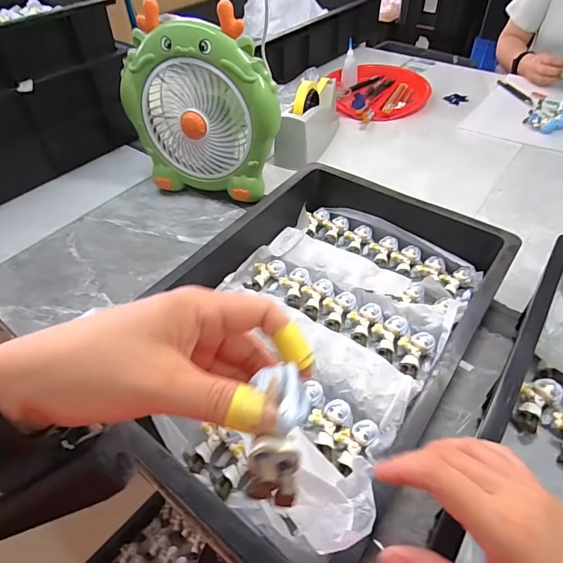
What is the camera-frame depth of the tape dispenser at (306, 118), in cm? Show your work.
Edges: (321, 77), (297, 169)
True span across the line of sight ≈ 19.4 cm
Apparent span = √((321 − 297)² + (169 − 77)²) = 95 px
Focal length ≈ 380 px
Distance from the camera = focal length × true span ÷ apparent span = 380 × 19.4 ÷ 95 = 77.6 cm
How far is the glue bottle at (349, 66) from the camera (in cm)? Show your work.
Edges: (350, 37), (350, 87)
True span across the line of sight ≈ 12.7 cm
Apparent span = 87 − 37 = 50 px
Distance from the camera = focal length × true span ÷ apparent span = 380 × 12.7 ÷ 50 = 96.5 cm
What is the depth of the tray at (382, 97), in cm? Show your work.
Edges: (337, 97), (427, 100)
True span across the line of sight ≈ 22.0 cm
Apparent span = √((427 − 337)² + (100 − 97)²) = 90 px
Distance from the camera = focal length × true span ÷ apparent span = 380 × 22.0 ÷ 90 = 92.9 cm
